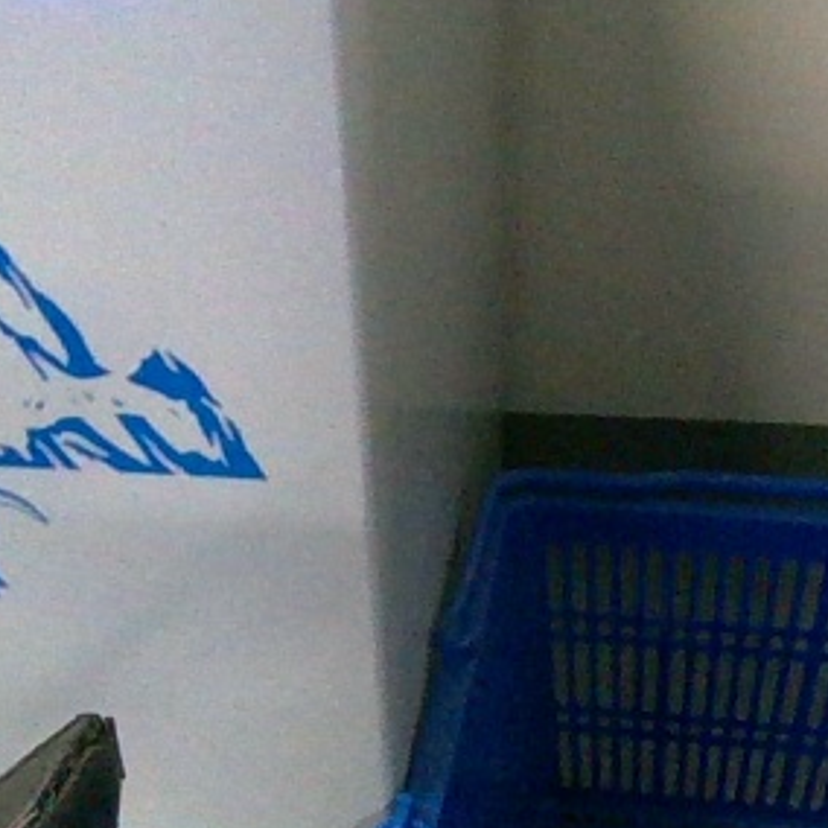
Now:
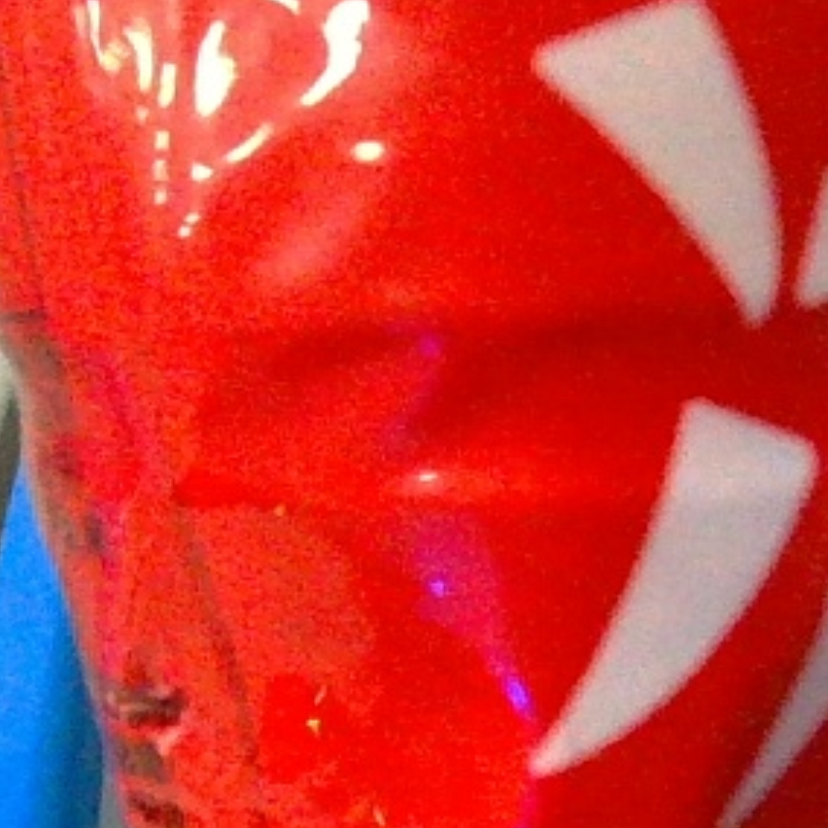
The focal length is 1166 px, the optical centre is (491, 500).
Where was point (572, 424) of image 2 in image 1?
out of view
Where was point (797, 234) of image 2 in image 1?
out of view
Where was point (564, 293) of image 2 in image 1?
out of view
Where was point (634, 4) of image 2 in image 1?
out of view
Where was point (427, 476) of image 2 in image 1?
out of view
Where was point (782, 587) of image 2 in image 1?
out of view
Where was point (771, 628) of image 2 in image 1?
out of view
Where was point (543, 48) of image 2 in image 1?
out of view
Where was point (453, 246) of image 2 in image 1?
out of view
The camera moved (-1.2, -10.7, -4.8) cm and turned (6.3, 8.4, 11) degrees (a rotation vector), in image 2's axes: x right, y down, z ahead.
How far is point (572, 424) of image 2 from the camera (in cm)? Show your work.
Match in image 1: out of view, so can't triangulate
Depth by eye ≈ 5.3 cm
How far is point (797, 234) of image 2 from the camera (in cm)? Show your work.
Match in image 1: out of view, so can't triangulate
Depth by eye ≈ 5.3 cm
